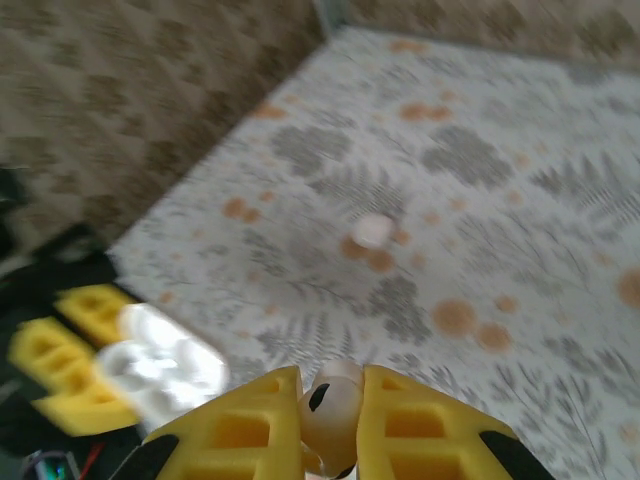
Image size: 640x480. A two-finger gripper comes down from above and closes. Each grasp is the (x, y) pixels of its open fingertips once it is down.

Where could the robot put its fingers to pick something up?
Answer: [[352, 252], [400, 220]]

